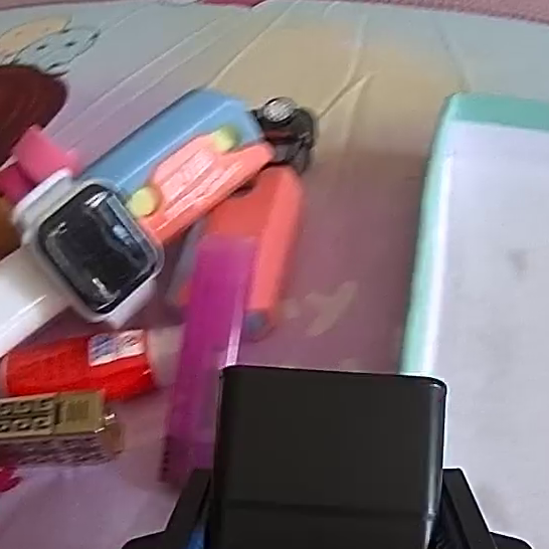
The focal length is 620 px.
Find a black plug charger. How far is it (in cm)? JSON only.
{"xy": [327, 465], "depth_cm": 10.3}
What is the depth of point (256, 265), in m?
0.211
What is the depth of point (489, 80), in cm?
30.1
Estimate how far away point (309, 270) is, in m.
0.233
